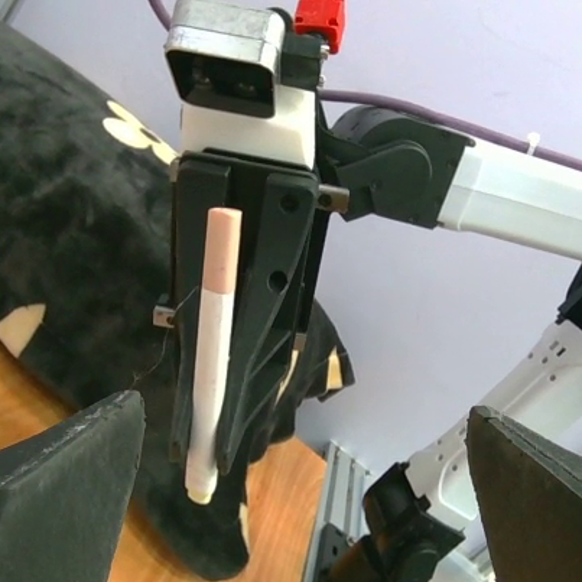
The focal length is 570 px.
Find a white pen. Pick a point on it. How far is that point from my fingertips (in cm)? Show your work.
Where the fingertips would meet: pixel (302, 410), depth ≈ 14.9 cm
White pen: pixel (224, 223), depth ≈ 20.2 cm
Ahead = object depth − fingertip depth = 20.2 − 14.9 = 5.3 cm
Right of the fingertips ≈ -2.8 cm
Down from the fingertips ≈ -6.0 cm
Distance = √(ahead² + right² + down²) = √(5.3² + (-2.8)² + (-6.0)²) = 8.5 cm
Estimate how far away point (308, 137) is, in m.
0.25
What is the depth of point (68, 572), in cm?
10.5
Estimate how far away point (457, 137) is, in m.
0.32
